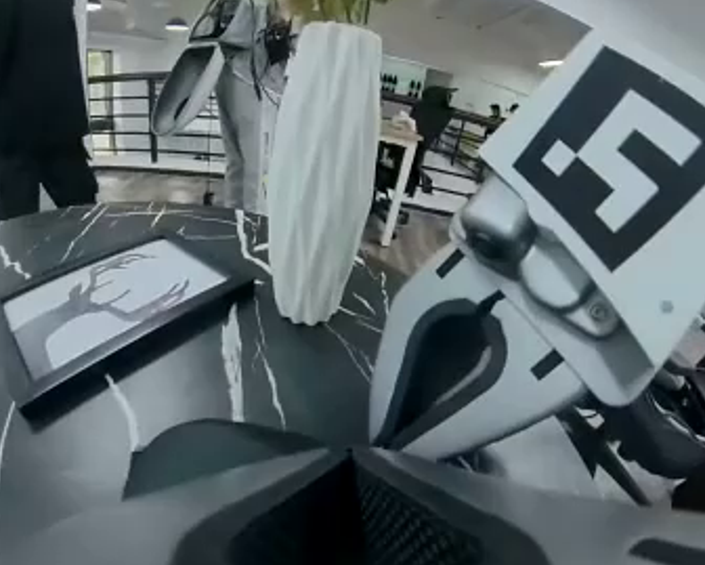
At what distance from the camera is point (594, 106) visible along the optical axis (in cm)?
7.7

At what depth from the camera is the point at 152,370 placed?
0.19 metres

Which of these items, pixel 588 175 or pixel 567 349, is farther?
pixel 567 349

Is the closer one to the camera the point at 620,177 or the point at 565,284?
the point at 620,177

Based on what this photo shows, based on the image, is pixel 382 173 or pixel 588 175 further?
pixel 382 173

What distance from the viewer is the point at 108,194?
2.27 m

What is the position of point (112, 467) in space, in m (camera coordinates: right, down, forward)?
(-0.131, 0.100, 0.130)

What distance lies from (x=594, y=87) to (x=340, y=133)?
13.0 centimetres

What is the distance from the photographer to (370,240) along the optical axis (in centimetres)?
225.4

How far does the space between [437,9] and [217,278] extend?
14.581 feet

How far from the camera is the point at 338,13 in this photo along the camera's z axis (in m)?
0.15

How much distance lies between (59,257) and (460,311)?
39.9 centimetres

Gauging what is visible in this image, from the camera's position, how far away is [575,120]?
3.26 inches

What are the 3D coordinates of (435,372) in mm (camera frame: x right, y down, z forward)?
(44, 47, 158)

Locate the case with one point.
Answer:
[215, 448]

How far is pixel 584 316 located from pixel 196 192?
298.8 cm

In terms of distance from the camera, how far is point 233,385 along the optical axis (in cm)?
19.6

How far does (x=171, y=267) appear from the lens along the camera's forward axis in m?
0.28
